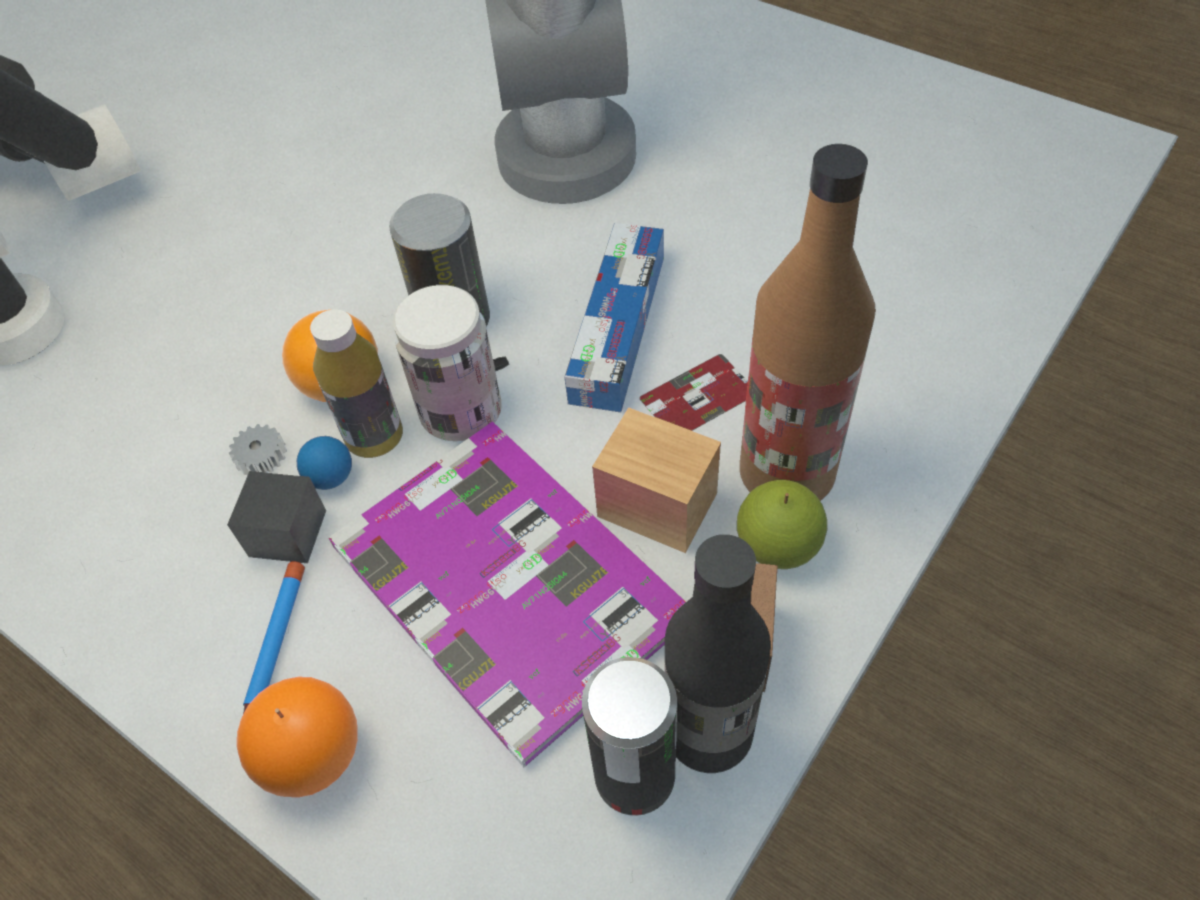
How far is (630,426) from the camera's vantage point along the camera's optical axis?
757 mm

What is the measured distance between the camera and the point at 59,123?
0.900 metres

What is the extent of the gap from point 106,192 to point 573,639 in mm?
711

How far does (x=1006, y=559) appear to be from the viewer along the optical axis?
1.755 meters

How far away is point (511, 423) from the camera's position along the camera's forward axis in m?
0.852

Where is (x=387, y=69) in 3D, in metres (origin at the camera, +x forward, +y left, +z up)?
(1.152, 0.239, 0.427)

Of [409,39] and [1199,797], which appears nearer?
[409,39]

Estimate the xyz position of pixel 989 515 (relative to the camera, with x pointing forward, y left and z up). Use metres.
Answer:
(1.807, -0.686, -0.115)

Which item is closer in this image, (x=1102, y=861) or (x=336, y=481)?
(x=336, y=481)

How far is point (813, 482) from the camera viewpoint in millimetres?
762

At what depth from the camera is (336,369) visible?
0.756 meters

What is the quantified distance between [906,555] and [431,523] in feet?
1.173

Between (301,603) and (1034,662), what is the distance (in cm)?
129.4

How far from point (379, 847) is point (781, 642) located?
0.993 feet

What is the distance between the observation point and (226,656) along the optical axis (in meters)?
0.742

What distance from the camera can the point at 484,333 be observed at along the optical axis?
77.8 centimetres

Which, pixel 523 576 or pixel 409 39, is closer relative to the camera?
pixel 523 576
